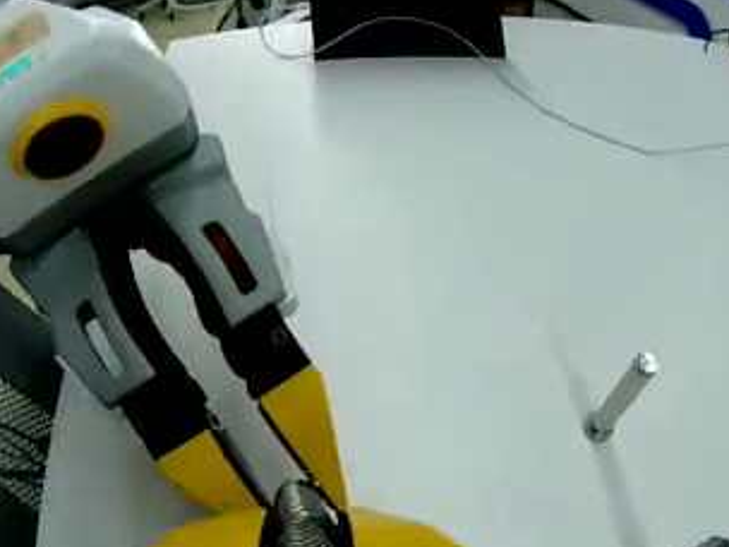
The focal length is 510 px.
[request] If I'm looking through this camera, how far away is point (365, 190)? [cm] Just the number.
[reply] 35.9
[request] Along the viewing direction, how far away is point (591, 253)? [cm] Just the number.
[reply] 31.7
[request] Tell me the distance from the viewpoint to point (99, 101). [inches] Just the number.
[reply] 4.2
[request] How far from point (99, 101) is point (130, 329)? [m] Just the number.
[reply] 0.073
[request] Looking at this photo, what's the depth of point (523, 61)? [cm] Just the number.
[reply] 55.0
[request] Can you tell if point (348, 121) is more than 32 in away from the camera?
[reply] No
